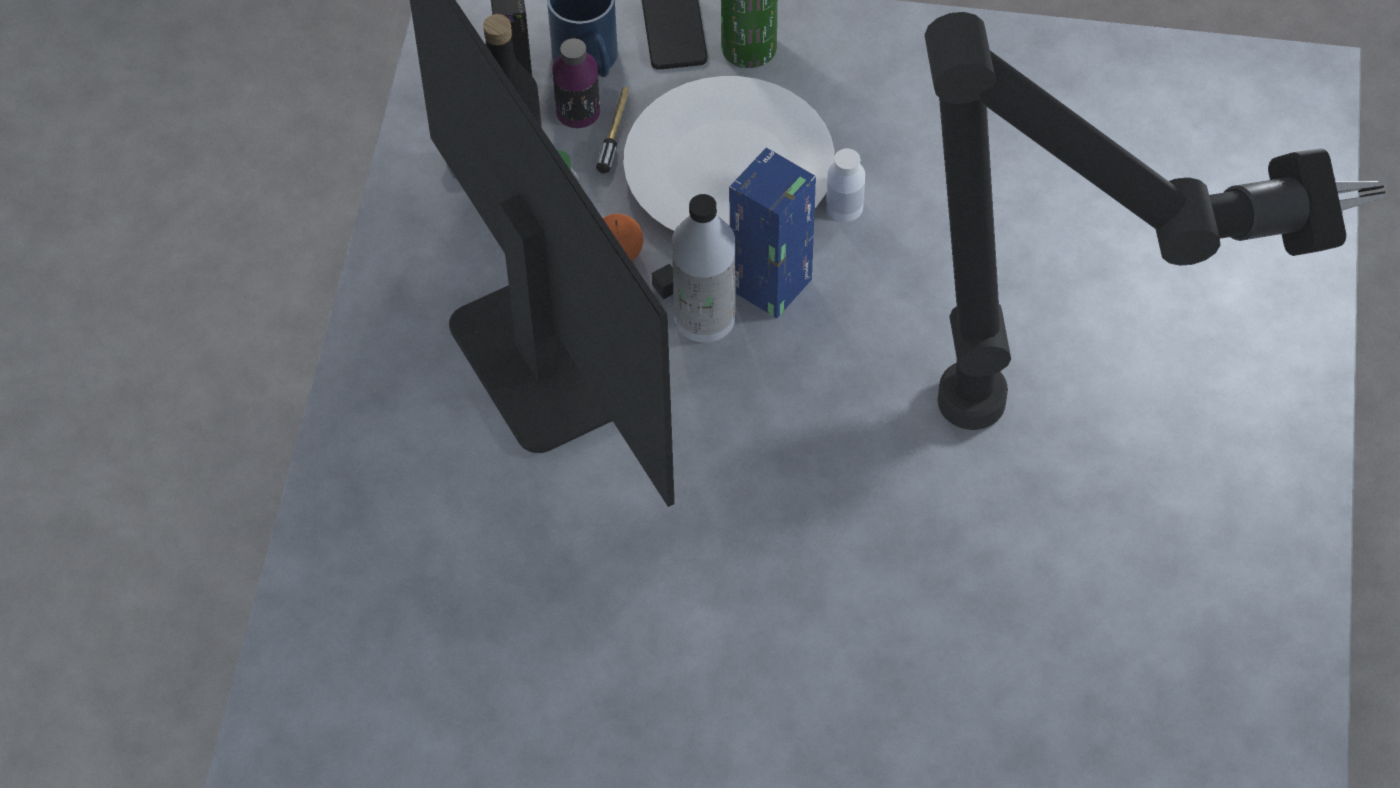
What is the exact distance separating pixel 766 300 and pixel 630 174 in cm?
24.3

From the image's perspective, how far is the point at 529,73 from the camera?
307.0cm

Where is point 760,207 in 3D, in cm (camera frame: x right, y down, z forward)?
(6.6, -20.3, 296.7)

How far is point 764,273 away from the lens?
306.4cm

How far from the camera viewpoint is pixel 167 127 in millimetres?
4306

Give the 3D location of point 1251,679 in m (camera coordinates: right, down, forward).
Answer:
(0.580, 0.300, 2.861)

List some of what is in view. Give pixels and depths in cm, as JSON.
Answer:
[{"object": "box", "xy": [772, 231], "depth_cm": 298.7}, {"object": "bottle", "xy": [576, 85], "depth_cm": 320.8}]

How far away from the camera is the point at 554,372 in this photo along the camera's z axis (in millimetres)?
3066

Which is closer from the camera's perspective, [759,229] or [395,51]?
[759,229]

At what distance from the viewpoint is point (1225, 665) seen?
9.417 feet

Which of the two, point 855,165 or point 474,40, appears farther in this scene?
point 855,165

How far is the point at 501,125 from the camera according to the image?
2.822 metres

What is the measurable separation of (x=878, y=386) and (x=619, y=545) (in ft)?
1.161

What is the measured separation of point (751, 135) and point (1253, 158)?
598 mm

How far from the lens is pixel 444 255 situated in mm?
3174

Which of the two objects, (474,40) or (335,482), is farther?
(335,482)

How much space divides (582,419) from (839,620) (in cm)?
37.6

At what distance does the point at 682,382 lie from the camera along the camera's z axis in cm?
307.3
